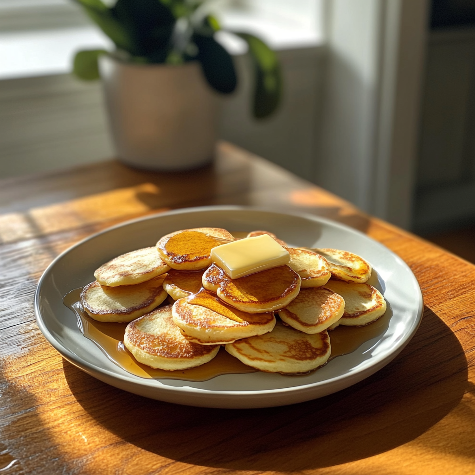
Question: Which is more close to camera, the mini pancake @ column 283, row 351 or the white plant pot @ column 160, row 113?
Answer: the mini pancake

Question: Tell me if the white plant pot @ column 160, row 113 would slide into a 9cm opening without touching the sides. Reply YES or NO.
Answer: NO

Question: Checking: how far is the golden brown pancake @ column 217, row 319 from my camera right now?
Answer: about 51.2cm

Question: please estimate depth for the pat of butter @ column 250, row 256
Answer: about 55.0cm

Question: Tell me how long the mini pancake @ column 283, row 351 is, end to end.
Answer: about 6.5cm

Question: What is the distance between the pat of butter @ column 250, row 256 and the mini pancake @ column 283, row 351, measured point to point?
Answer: about 7.2cm

